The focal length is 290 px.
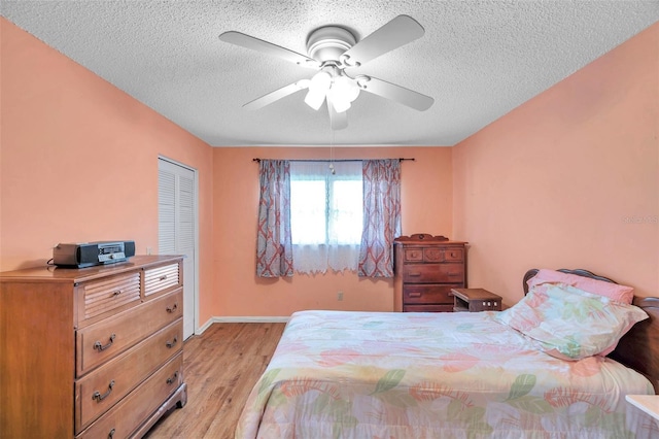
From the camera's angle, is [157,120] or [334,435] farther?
[157,120]

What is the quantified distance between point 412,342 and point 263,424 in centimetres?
98

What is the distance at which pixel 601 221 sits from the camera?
187cm

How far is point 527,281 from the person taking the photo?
2.39m

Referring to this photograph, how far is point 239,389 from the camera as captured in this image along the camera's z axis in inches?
97.6

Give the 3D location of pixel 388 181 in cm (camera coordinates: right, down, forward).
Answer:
(82, -52, 402)

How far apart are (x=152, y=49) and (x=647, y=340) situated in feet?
10.7

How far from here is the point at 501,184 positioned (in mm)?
2926

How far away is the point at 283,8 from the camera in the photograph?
1445mm

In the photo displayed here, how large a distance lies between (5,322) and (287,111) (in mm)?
2386

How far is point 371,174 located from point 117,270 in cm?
312

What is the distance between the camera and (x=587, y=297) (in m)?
1.74

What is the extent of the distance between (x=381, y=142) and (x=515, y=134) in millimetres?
1608

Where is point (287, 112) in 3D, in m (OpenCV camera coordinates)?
(-0.41, -1.04, 2.86)

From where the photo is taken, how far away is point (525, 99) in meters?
2.51

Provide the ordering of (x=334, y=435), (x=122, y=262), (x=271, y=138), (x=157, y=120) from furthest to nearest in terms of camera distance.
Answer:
(x=271, y=138), (x=157, y=120), (x=122, y=262), (x=334, y=435)

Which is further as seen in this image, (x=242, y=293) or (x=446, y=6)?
(x=242, y=293)

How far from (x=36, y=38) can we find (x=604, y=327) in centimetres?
354

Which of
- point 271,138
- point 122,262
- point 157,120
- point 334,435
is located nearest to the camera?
point 334,435

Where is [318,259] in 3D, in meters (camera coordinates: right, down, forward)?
(-0.15, 0.55, 4.05)

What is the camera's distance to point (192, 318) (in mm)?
3656

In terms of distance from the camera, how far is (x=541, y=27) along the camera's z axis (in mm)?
1573
